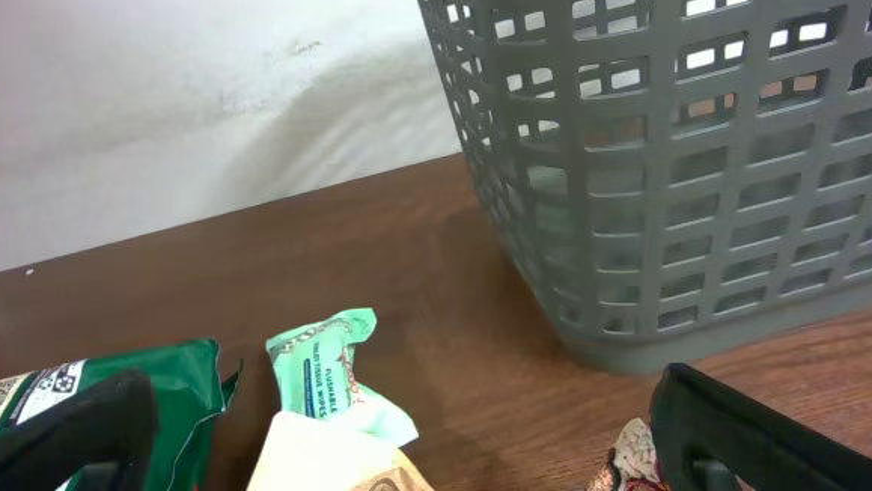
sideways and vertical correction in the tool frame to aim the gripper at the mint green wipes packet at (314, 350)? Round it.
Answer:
left by 6 cm / down by 13 cm
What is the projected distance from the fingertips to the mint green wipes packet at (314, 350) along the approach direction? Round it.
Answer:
17 cm
